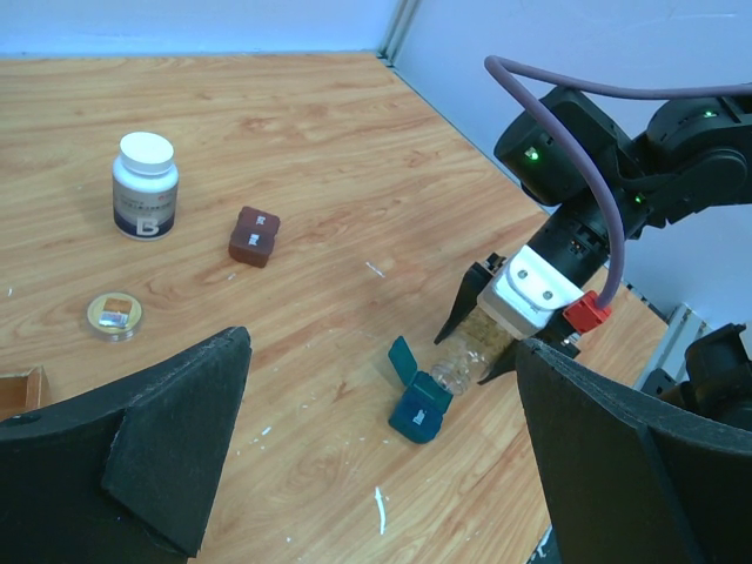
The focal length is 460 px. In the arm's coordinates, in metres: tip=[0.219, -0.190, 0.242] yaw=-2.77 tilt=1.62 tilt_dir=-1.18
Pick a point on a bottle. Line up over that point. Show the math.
Bottle: at (145, 170)
Spot straight below the gripper: (254, 529)
Error right in the picture ≈ -0.151 m
Error up in the picture ≈ 0.223 m
Picture right, in the arm's axes = (cos(yaw), sin(yaw)) = (cos(-2.77), sin(-2.77)) = (-0.932, -0.363)
Picture up, in the arm's axes = (-sin(yaw), cos(yaw)) = (0.363, -0.932)
Move = error right × picture right + error up × picture up = -0.151 × (-0.932, -0.363) + 0.223 × (0.363, -0.932) = (0.222, -0.153) m
Goal = tip + move = (0.219, -0.190) + (0.222, -0.153) = (0.441, -0.343) m
Length of the move = √(0.222² + (-0.153)²) = 0.270 m
Already lined up (within 0.02 m)? 0.270 ≥ 0.02, so no
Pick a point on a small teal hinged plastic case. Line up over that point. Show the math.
Small teal hinged plastic case: at (421, 408)
Spot straight below the gripper: (254, 529)
Error right in the picture ≈ 0.117 m
Error up in the picture ≈ 0.105 m
Picture right, in the arm's axes = (cos(yaw), sin(yaw)) = (cos(-2.77), sin(-2.77)) = (-0.932, -0.363)
Picture up, in the arm's axes = (-sin(yaw), cos(yaw)) = (0.363, -0.932)
Move = error right × picture right + error up × picture up = 0.117 × (-0.932, -0.363) + 0.105 × (0.363, -0.932) = (-0.071, -0.140) m
Goal = tip + move = (0.219, -0.190) + (-0.071, -0.140) = (0.148, -0.330) m
Length of the move = √((-0.071)² + (-0.140)²) = 0.157 m
Already lined up (within 0.02 m)? 0.157 ≥ 0.02, so no
